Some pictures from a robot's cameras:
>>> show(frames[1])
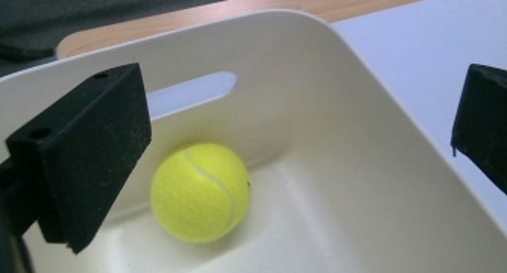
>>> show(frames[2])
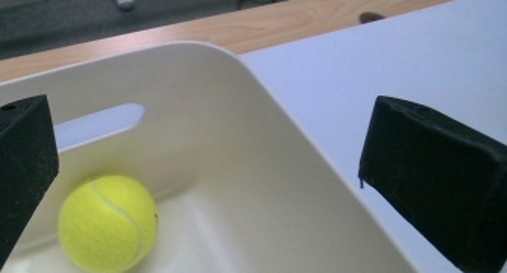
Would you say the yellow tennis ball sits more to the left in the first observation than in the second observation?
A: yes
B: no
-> B
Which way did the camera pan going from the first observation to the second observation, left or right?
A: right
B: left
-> A
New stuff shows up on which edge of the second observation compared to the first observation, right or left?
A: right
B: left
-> A
